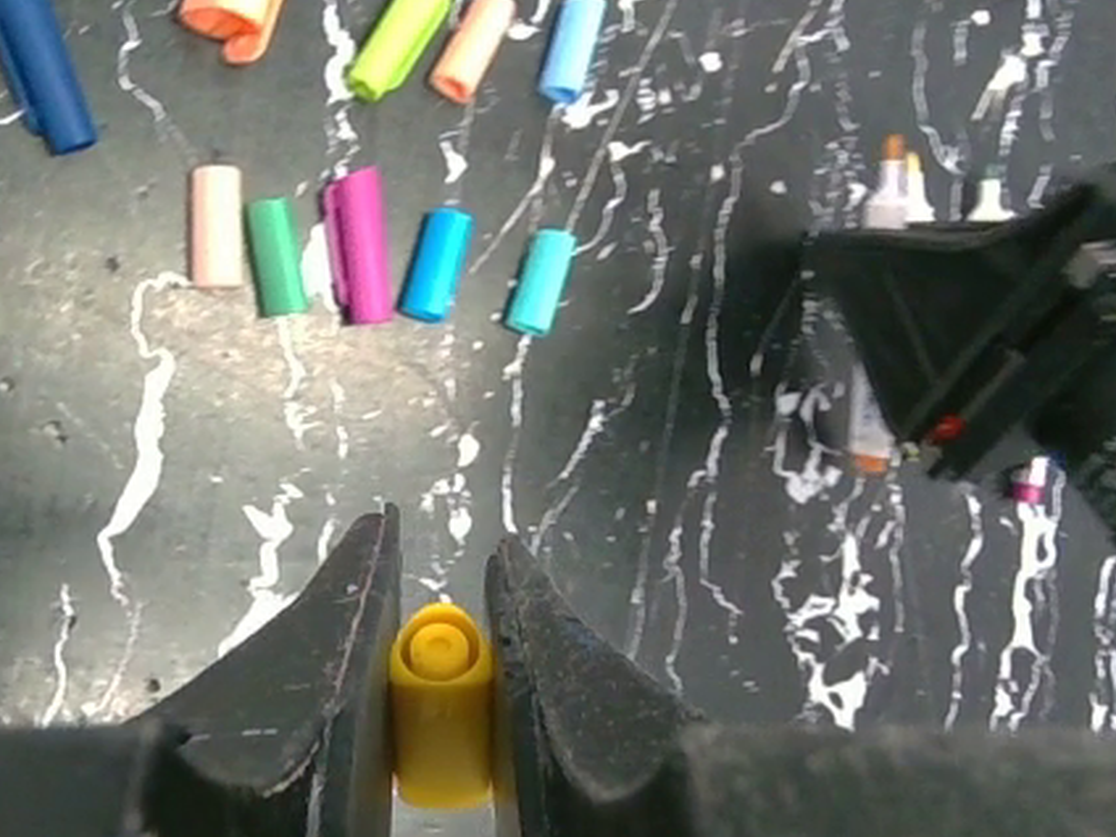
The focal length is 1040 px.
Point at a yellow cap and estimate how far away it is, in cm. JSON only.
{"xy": [440, 701], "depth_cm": 11.9}
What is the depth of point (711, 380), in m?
0.34
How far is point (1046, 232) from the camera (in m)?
0.26
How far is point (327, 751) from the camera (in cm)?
7.0
